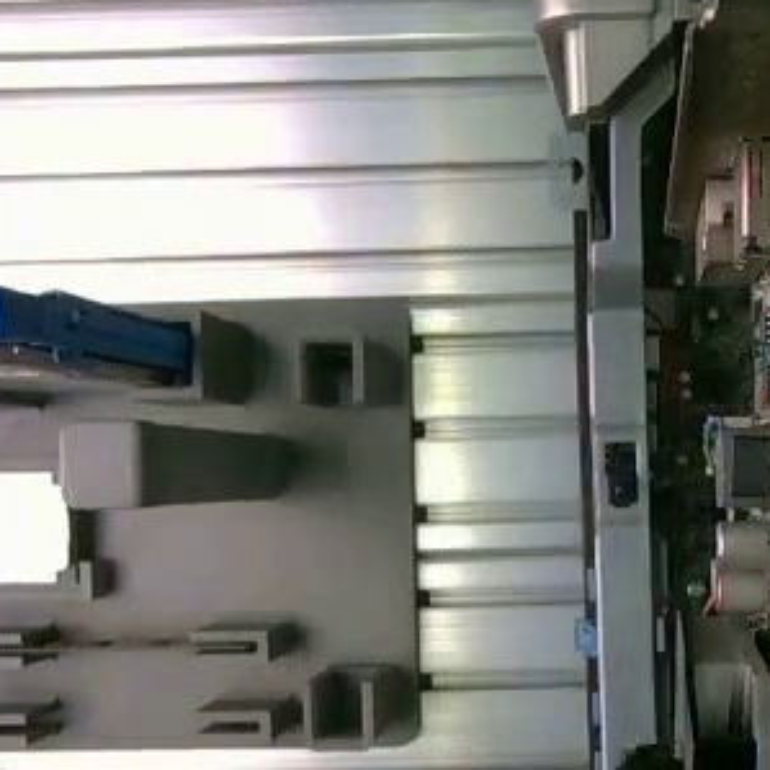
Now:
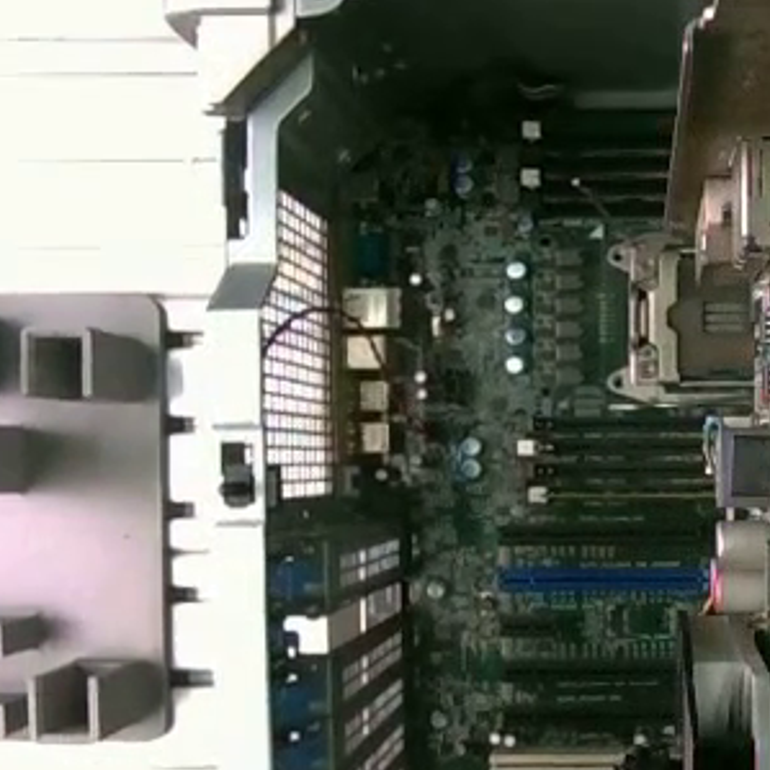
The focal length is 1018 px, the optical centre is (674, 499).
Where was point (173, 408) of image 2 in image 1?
[419, 412]
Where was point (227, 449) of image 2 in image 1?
[614, 449]
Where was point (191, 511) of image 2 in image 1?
[433, 515]
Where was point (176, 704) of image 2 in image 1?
[424, 708]
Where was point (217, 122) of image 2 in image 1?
[578, 125]
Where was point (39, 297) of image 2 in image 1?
[294, 304]
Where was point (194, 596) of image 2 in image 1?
[441, 599]
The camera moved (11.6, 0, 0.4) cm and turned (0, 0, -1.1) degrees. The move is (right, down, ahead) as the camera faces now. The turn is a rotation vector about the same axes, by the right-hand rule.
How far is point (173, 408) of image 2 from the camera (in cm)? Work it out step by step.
Same point in image 1: (419, 412)
Lens distortion: small
With the camera's turn undone = (419, 412) rotated by (0, 0, 1.1) degrees = (421, 407)
Shift in x = 421 - 173 = 248 px
Pixels from centre = 421 - 674 = -253 px
Depth = (focal length * move right - pixels from centre * move ahead) / shift = (1018 * 11.6 - (-253) * 0.4) / 248 = (11808.8 - (-101.2)) / 248 = 11910 / 248 = 48.0 cm
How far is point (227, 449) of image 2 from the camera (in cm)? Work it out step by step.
Same point in image 1: (614, 449)
Lens distortion: small
With the camera's turn undone = (614, 449) rotated by (0, 0, 1.1) degrees = (615, 448)
Shift in x = 615 - 227 = 388 px
Pixels from centre = 615 - 674 = -59 px
Depth = (focal length * move right - pixels from centre * move ahead) / shift = (1018 * 11.6 - (-59) * 0.4) / 388 = (11808.8 - (-23.6)) / 388 = 11832.4 / 388 = 30.5 cm
